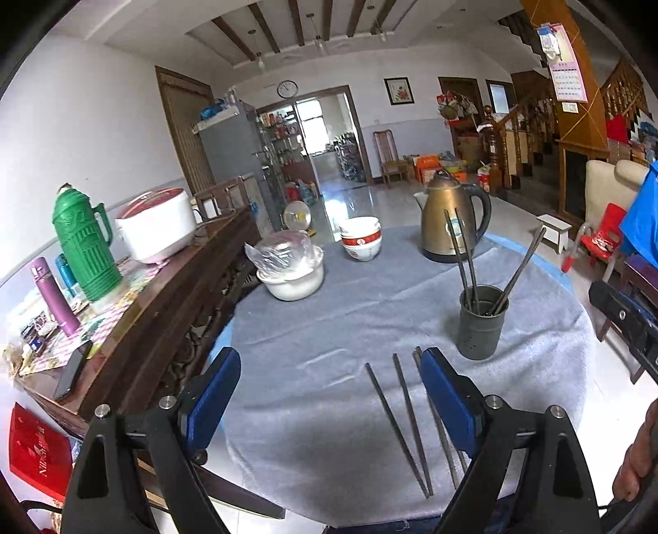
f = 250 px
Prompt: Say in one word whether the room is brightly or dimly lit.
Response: Brightly

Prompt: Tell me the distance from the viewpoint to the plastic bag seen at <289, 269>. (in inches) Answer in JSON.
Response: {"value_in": 23.1}

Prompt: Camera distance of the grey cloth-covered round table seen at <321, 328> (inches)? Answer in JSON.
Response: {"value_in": 20.7}

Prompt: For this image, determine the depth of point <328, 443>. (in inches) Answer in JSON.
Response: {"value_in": 11.8}

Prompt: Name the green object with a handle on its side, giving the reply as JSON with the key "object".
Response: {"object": "thermos flask"}

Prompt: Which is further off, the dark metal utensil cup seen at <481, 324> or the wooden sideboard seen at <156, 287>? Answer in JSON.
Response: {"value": "wooden sideboard"}

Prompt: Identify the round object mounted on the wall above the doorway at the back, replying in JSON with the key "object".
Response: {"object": "clock"}

